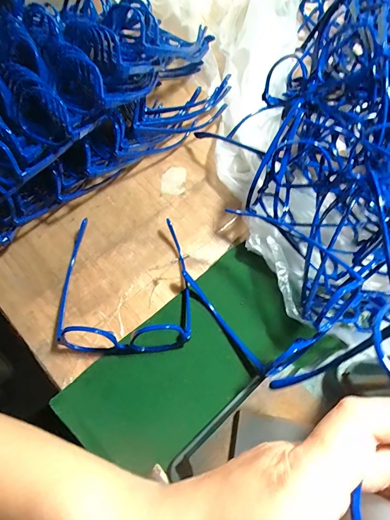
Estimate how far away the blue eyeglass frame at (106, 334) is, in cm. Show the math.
Edge pixels: (57, 308), (190, 308)
True size ≈ 13.3 cm
Apparent size = 190 - 57 = 133 px
Focal length ≈ 340 px
Depth = focal length * true size / apparent size = 340 * 13.3 / 133 = 34.0 cm
